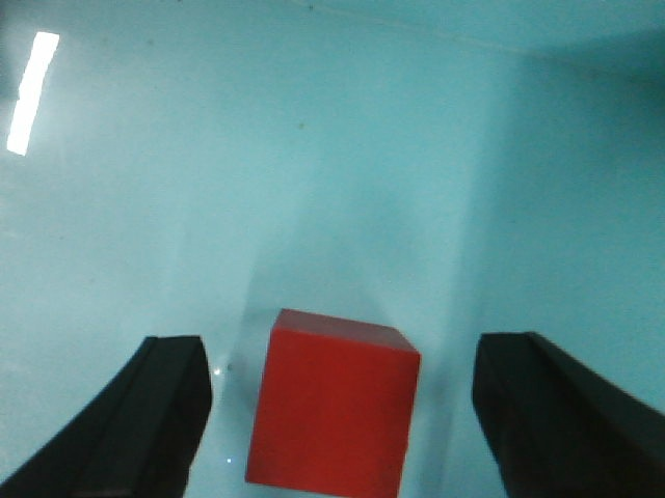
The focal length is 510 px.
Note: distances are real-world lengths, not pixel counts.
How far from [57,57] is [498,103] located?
13.7 cm

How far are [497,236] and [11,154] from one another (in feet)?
0.495

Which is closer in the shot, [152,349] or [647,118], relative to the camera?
[152,349]

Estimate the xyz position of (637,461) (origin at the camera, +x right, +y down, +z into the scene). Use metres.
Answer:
(0.041, 0.031, 0.069)

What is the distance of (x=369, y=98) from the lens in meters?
0.163

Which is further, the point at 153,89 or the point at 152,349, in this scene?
the point at 153,89

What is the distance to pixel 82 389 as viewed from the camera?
0.506 ft

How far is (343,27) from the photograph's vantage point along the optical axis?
0.162 meters

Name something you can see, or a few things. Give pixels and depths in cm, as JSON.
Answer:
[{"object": "red cube", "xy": [338, 398], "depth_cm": 11.8}]

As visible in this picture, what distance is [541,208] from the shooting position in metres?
0.167

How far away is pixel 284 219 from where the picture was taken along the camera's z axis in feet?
0.526

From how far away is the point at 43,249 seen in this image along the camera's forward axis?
6.08 inches

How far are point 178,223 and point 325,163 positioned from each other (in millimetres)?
49

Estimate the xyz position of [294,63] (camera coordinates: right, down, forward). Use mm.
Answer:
(-12, -53, 162)

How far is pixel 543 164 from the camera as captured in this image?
0.548 feet

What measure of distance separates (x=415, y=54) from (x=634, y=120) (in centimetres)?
7.5

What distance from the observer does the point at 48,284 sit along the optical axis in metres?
0.154
